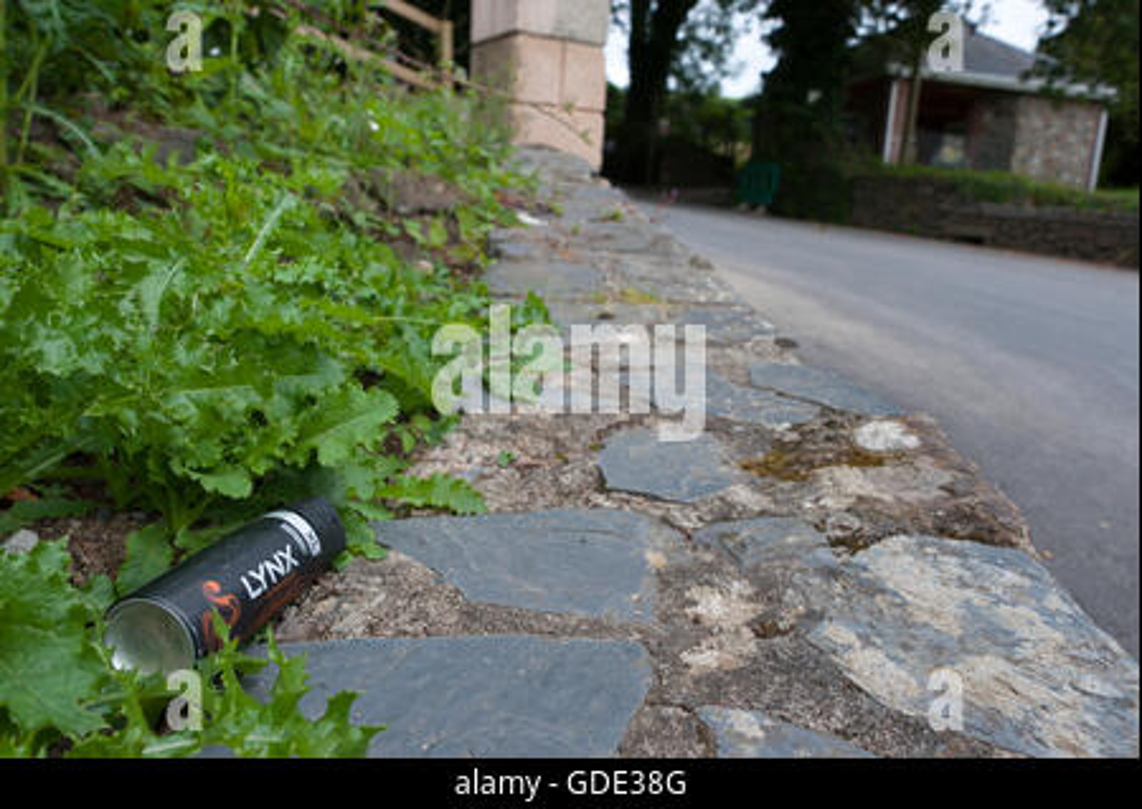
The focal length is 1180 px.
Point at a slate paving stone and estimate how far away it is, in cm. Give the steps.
Location: (478, 693)
Opposite edges: (244, 683), (640, 698)
Size in the image = √((640 − 244)² + (698 − 683)²) = 396 px
Physical size ≈ 22.1 cm
Depth = focal length × physical size ÷ size in the image = 1180 × 22.1 ÷ 396 = 65.9 cm
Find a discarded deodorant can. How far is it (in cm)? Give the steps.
Location: (224, 589)
Opposite edges: (112, 658), (338, 521)
Size in the image = √((338 − 112)² + (658 − 521)²) = 264 px
Physical size ≈ 15.1 cm
Depth = focal length × physical size ÷ size in the image = 1180 × 15.1 ÷ 264 = 67.5 cm
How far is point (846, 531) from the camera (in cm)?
85.5
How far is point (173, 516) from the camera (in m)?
0.78
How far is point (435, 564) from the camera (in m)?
0.80
